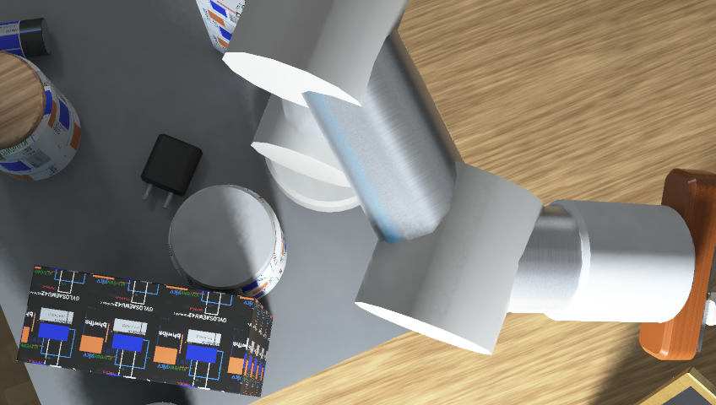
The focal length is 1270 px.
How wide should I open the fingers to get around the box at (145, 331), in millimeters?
66 mm
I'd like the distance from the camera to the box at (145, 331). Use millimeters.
872 mm
